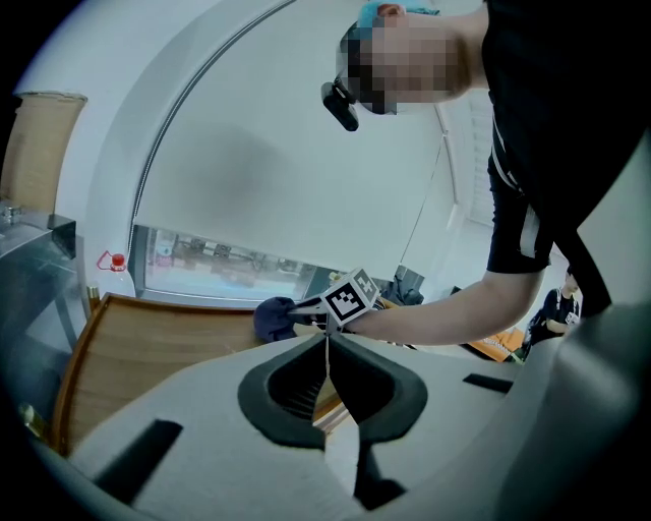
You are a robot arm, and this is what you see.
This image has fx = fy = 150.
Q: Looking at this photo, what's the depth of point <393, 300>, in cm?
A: 156.5
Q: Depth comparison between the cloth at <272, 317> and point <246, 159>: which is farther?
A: point <246, 159>
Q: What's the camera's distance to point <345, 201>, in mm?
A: 717
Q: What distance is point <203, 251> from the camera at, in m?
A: 0.738
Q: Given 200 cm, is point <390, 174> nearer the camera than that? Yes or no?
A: Yes.
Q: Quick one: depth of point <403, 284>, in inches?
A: 70.9
